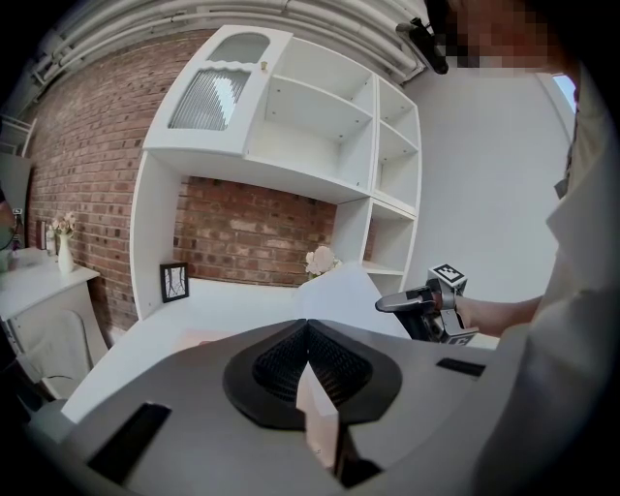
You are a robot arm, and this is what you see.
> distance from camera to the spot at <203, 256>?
0.590 meters
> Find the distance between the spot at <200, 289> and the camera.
0.528 meters
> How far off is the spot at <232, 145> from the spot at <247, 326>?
0.550 meters
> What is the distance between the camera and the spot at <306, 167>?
0.605 meters
